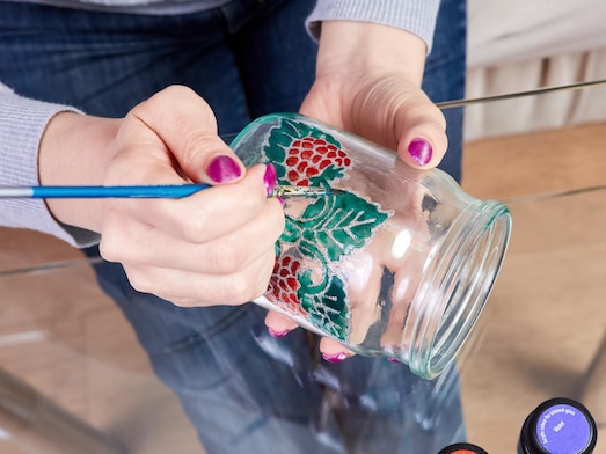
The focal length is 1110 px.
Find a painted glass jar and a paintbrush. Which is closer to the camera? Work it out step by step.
Painted glass jar: pixel (375, 243), depth: about 48.9 cm
Paintbrush: pixel (118, 191), depth: about 42.7 cm
Compare the depths: 42.7 < 48.9
Answer: paintbrush
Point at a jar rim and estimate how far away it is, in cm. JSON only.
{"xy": [457, 286], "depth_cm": 53.5}
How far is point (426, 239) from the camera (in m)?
0.494
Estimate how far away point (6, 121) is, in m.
0.565
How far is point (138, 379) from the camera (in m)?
0.645
